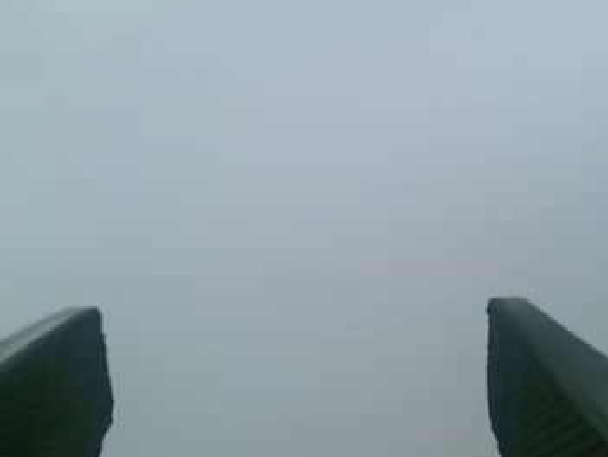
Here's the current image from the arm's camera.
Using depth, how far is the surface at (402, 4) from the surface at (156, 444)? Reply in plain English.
The Euclidean distance from the surface at (402, 4) to the surface at (156, 444) measures 39.1cm.
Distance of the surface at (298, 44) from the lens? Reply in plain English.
Relative to the camera, the surface at (298, 44) sits at a depth of 53.6cm.
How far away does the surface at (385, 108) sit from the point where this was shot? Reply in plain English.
The depth of the surface at (385, 108) is 51.6cm.
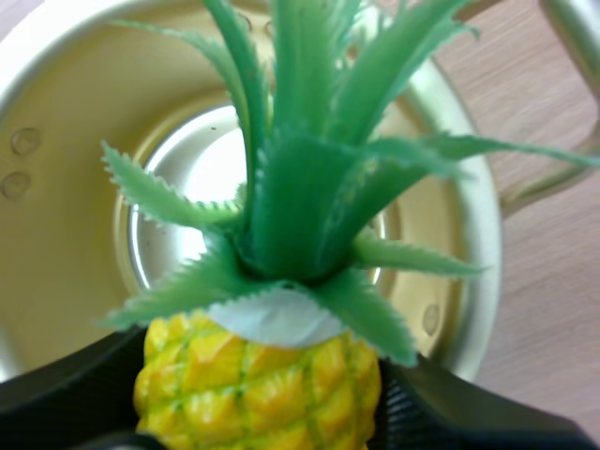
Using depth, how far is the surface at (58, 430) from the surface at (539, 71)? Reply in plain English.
The Euclidean distance from the surface at (58, 430) to the surface at (539, 71) measures 20.1cm.
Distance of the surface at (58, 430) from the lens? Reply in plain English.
Relative to the camera, the surface at (58, 430) sits at a depth of 6.9cm.
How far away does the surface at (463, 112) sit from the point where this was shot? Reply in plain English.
The depth of the surface at (463, 112) is 8.9cm.
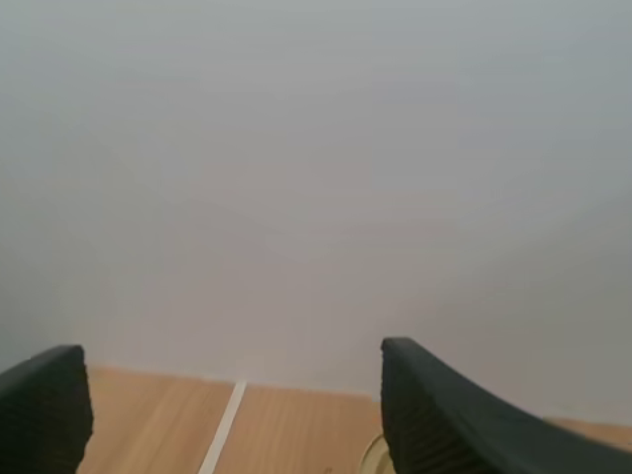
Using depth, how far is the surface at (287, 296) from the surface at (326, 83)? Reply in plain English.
The Euclidean distance from the surface at (287, 296) to the surface at (326, 83) measures 21.1cm.
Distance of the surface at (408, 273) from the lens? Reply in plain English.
Relative to the camera, the surface at (408, 273) sits at a depth of 50.5cm.
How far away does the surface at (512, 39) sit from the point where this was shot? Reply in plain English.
The depth of the surface at (512, 39) is 42.6cm.
